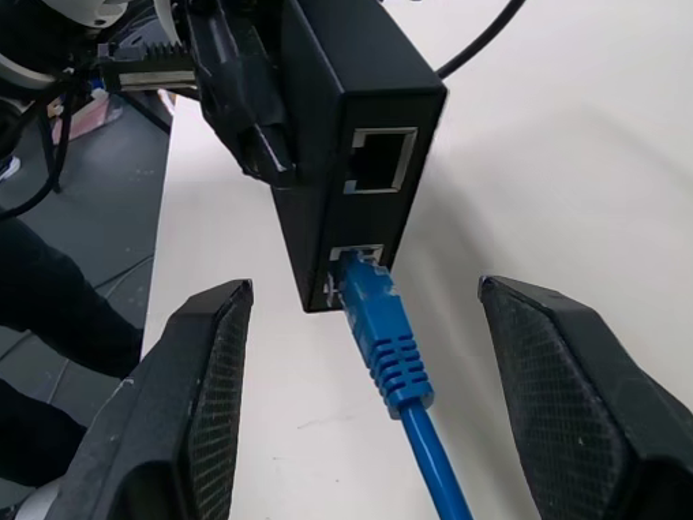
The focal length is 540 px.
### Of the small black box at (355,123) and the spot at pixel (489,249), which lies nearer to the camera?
the small black box at (355,123)

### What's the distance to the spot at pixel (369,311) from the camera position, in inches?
4.6in

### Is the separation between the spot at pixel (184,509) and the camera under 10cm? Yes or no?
yes

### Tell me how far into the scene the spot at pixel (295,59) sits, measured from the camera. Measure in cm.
11.7cm

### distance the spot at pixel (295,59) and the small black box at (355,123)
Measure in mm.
28mm

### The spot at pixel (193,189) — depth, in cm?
35.3cm

